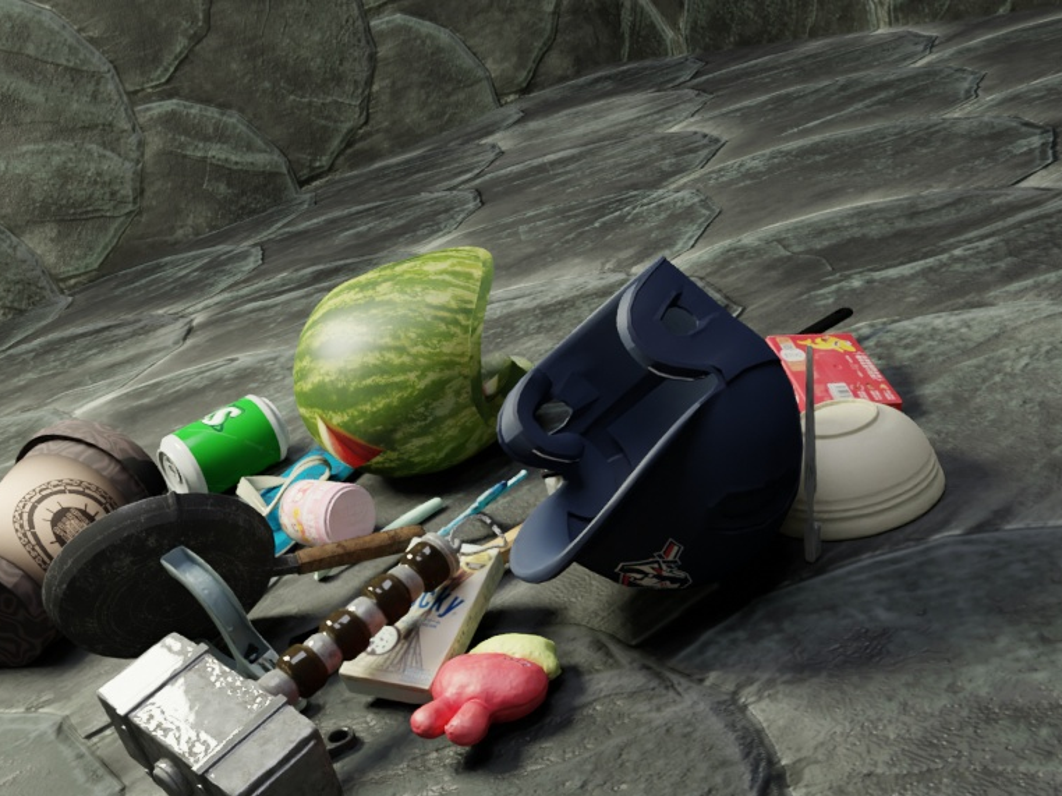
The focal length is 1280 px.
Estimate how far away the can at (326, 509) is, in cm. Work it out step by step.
Endpoints: (278, 512), (376, 512)
Actual size ≈ 9.7 cm
Size in the image = 376 - 278 = 98 px
Distance from the camera = focal length * actual size / size in the image = 1280 * 9.7 / 98 = 126.7 cm
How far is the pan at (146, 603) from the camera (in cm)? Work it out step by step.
Endpoints: (48, 616), (419, 526)
Actual size ≈ 33.9 cm
Size in the image = sqrt((419 - 48)^2 + (616 - 526)^2) = 382 px
Distance from the camera = focal length * actual size / size in the image = 1280 * 33.9 / 382 = 113.6 cm
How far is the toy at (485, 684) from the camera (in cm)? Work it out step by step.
Endpoints: (412, 731), (556, 648)
Actual size ≈ 12.1 cm
Size in the image = sqrt((556 - 412)^2 + (731 - 648)^2) = 166 px
Distance from the camera = focal length * actual size / size in the image = 1280 * 12.1 / 166 = 93.3 cm
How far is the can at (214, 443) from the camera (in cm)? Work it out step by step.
Endpoints: (165, 481), (282, 420)
Actual size ≈ 15.6 cm
Size in the image = sqrt((282 - 165)^2 + (481 - 420)^2) = 132 px
Distance from the camera = focal length * actual size / size in the image = 1280 * 15.6 / 132 = 151.3 cm
